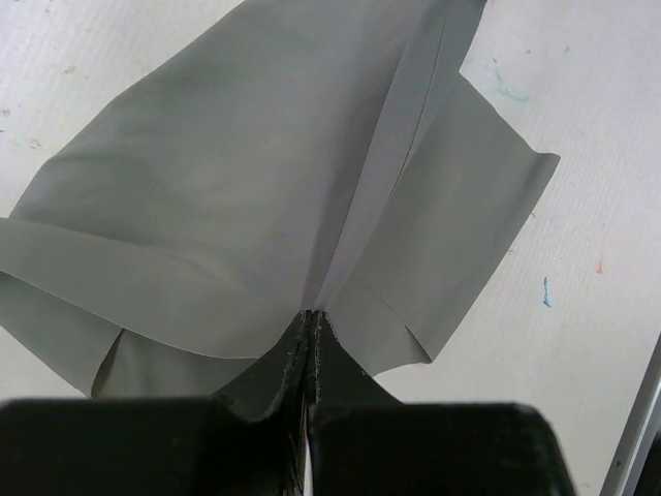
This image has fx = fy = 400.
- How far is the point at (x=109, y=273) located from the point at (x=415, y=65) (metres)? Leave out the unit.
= 0.146
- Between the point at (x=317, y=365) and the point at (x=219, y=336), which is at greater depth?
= point at (x=219, y=336)
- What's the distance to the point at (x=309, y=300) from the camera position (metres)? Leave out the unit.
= 0.159
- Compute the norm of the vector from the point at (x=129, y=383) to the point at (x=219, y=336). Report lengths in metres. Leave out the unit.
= 0.041
